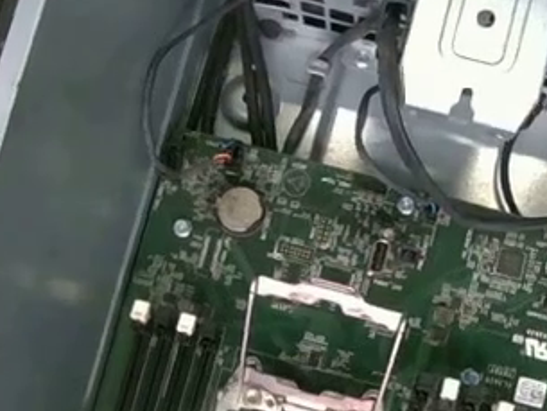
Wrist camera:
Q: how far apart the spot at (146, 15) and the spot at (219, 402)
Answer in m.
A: approximately 0.161 m
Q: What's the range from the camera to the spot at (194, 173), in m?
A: approximately 0.328 m
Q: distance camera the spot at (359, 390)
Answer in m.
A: approximately 0.305 m
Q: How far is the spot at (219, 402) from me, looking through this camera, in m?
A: approximately 0.309 m
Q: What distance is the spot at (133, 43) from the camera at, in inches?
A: approximately 10.5 in
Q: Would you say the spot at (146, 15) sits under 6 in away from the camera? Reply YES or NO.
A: NO
